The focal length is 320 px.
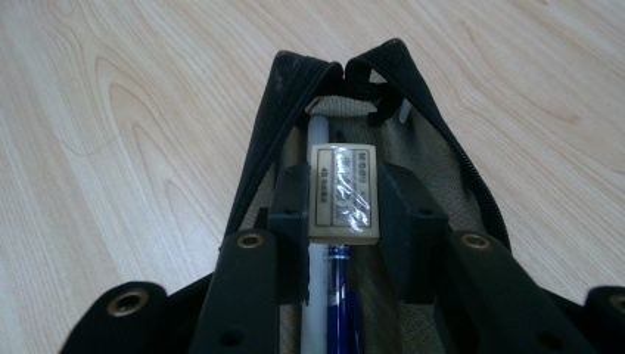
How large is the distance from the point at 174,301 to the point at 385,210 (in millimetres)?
60

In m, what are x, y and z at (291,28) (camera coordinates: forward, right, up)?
(0.231, -0.015, 0.107)

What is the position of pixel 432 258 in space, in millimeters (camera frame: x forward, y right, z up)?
(77, 29, -20)

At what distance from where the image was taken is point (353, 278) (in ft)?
0.556

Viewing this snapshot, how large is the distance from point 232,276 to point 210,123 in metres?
0.163

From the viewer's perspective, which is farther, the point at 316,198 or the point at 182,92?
the point at 182,92

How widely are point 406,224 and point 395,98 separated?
4.56 inches

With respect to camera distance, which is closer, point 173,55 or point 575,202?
point 575,202

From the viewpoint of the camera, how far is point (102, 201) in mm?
192

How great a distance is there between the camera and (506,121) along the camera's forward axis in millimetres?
197

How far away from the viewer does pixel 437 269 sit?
0.254ft

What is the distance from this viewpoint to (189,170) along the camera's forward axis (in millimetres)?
196

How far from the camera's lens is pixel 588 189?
0.179 m

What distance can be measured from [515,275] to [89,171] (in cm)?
22.7

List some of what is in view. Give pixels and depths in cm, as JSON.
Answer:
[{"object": "blue pen", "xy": [339, 294], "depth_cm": 15.7}, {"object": "white pen", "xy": [317, 136], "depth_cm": 18.6}, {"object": "white wrapped eraser", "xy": [342, 183], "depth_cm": 11.2}, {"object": "pencil case", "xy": [258, 148], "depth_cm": 12.1}]

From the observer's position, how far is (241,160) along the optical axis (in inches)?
7.76

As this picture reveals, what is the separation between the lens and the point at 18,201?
0.639 feet

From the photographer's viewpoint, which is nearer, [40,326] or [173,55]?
[40,326]
